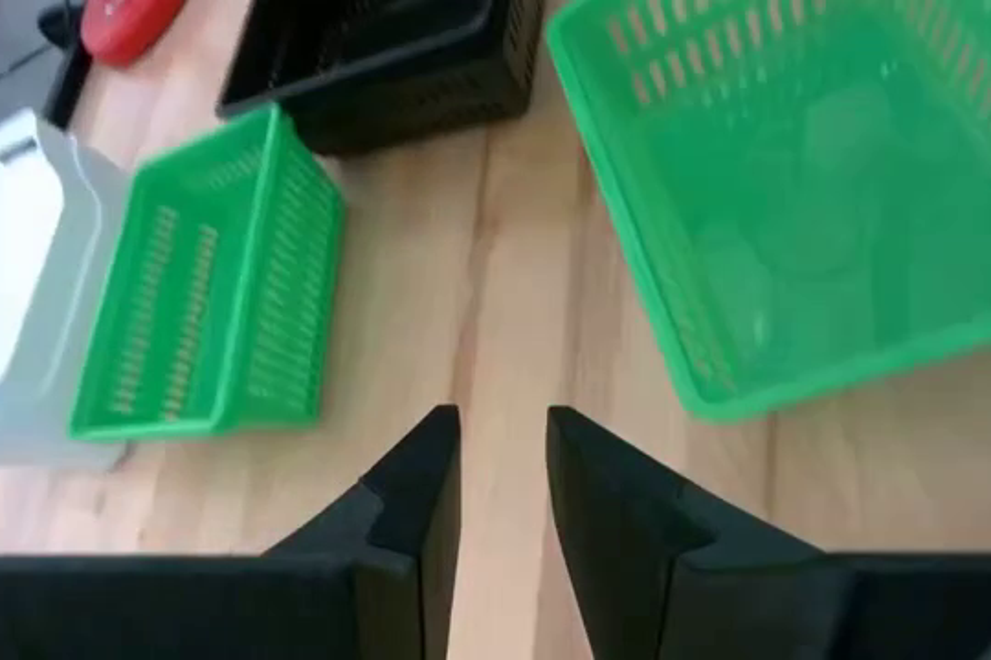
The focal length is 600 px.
Is the closest approach of the TCP's axis to the black basket at (389,72) within 0.042 meters? True or false?
False
Left/right offset of the green basket at (206,356) with respect to the end effector?
Around 0.150 meters to the left.
what is distance of the green basket at (206,356) to the camera
Depth: 0.339 meters.
